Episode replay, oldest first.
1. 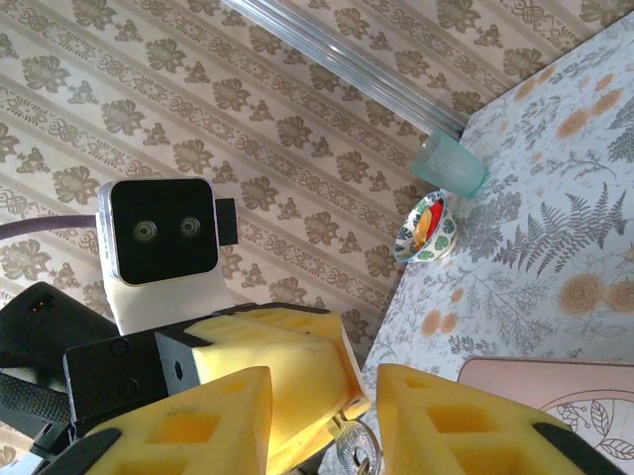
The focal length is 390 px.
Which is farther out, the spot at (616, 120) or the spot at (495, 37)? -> The spot at (495, 37).
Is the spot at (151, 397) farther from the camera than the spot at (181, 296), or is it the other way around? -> The spot at (181, 296).
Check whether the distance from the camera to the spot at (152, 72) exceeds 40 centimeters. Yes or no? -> Yes.
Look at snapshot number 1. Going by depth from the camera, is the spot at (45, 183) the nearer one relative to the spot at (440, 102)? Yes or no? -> Yes.
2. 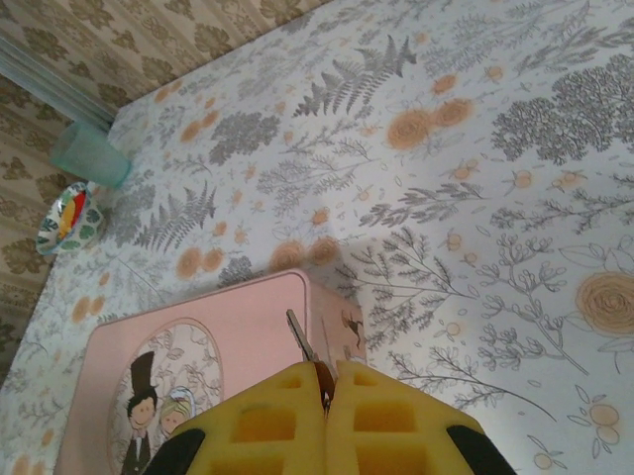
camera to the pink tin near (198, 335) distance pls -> 28.1 centimeters.
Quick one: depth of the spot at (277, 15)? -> 58.3 centimeters.
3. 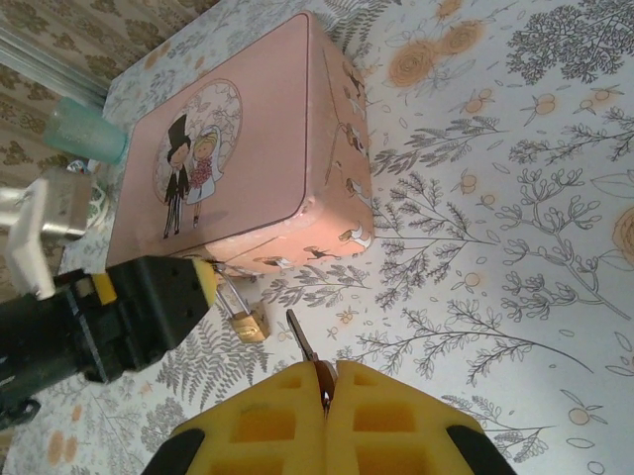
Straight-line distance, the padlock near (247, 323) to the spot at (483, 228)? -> 19.9 centimeters.
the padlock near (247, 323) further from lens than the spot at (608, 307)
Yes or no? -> Yes.
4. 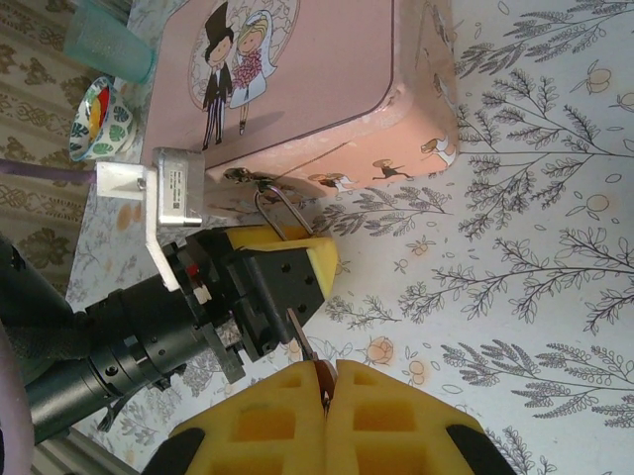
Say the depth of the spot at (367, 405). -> 7.0 centimeters.
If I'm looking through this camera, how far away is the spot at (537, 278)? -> 20.1 centimeters.
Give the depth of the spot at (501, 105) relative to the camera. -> 23.2 centimeters.
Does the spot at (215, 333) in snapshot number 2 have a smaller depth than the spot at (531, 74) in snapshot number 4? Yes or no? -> No.
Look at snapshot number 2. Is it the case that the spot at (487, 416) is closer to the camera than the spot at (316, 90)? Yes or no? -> Yes.
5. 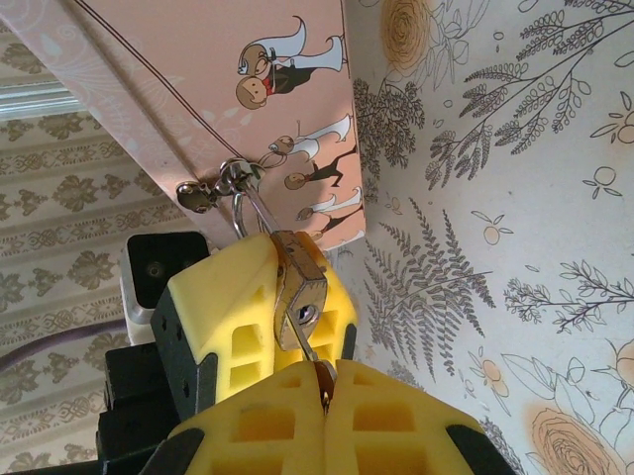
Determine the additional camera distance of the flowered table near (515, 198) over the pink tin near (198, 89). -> 2.0 centimeters.
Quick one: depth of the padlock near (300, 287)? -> 11.1 centimeters.
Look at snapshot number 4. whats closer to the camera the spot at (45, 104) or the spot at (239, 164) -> The spot at (239, 164).
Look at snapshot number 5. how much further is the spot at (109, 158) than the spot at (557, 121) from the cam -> 58.6 centimeters.
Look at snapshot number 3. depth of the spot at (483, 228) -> 25.3 centimeters.
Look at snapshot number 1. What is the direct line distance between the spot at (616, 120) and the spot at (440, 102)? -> 42.1 centimeters.
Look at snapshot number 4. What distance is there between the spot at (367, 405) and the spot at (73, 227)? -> 74.7 centimeters.
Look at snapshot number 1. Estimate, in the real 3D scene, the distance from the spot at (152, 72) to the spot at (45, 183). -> 26.5 centimeters.
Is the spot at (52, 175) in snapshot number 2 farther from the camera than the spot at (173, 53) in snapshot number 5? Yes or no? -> Yes.
